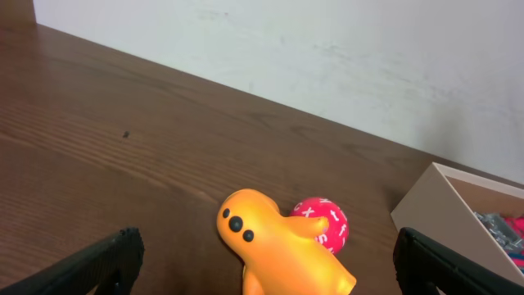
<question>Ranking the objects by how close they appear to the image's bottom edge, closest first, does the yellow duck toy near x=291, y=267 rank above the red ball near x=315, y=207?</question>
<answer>yes</answer>
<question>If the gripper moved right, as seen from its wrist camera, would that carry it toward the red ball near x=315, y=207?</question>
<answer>yes</answer>
